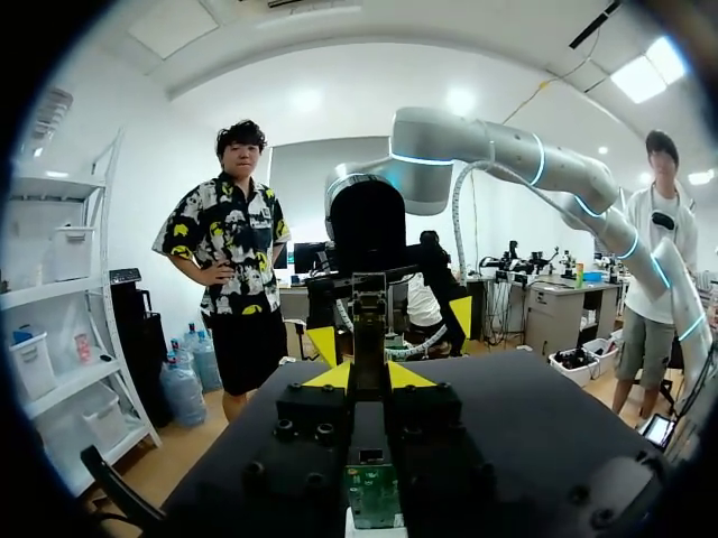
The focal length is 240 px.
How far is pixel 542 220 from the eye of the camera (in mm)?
2470

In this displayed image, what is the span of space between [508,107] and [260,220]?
2676 mm

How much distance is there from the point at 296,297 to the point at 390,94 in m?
2.466

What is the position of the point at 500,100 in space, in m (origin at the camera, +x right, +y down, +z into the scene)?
(1.374, -1.812, 1.665)

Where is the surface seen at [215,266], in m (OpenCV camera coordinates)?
(-0.503, -0.026, 0.661)

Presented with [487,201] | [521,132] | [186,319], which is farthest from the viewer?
[487,201]

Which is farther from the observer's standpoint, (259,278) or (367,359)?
(259,278)

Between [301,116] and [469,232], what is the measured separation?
8.035 ft

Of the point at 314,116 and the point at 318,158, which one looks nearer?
the point at 314,116

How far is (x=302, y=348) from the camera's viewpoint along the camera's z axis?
1.374m

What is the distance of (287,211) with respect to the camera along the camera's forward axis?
2859mm

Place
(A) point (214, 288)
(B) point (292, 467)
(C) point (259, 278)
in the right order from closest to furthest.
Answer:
1. (B) point (292, 467)
2. (A) point (214, 288)
3. (C) point (259, 278)

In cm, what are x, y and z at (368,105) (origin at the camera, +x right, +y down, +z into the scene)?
(-0.4, -179.1, 204.9)

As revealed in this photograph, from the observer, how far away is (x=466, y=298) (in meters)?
0.171

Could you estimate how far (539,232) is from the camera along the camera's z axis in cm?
249.1

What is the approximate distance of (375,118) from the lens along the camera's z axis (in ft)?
7.479

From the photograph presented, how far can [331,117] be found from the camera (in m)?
2.227

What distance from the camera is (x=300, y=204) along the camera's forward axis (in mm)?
2836

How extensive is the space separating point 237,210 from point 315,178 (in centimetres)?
234.0

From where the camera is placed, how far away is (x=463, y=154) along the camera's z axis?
287mm

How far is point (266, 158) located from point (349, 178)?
11.002 feet

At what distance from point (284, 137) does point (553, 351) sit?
12.157 ft

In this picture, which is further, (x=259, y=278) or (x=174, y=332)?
(x=174, y=332)
